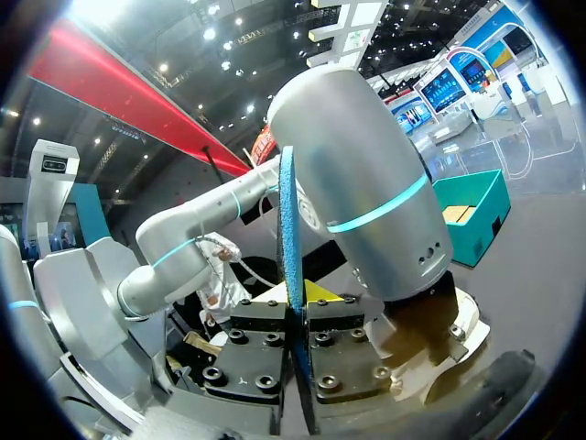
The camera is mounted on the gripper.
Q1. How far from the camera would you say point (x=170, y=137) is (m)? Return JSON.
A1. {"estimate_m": 4.64}

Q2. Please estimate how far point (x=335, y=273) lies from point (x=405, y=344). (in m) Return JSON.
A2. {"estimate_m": 0.85}

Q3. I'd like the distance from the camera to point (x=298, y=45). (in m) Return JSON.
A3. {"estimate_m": 4.30}

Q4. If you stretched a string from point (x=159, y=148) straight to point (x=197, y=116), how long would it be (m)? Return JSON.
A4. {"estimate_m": 1.62}

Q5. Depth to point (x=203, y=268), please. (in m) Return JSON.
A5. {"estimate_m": 0.37}

